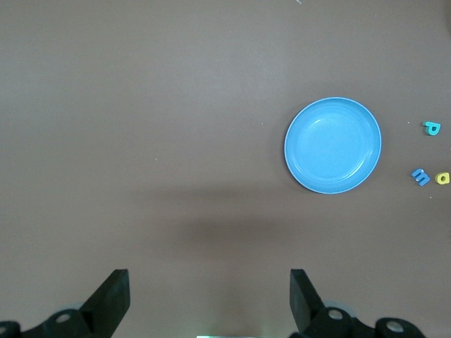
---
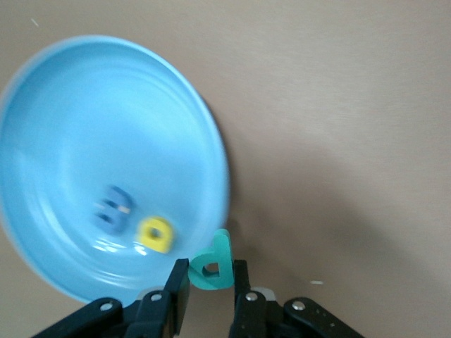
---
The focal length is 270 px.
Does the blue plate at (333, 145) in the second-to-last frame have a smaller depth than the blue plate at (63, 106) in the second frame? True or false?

False.

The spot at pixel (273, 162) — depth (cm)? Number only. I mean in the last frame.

18.9

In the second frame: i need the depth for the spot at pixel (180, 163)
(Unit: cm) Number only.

20.1

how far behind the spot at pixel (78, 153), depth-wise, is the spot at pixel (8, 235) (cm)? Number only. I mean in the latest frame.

3.7

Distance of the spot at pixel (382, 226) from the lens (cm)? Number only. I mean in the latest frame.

17.6

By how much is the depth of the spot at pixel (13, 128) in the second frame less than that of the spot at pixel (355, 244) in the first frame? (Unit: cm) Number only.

39.3

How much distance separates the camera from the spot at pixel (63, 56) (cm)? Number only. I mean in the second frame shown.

19.7

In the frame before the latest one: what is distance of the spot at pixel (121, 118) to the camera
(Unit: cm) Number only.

57.2

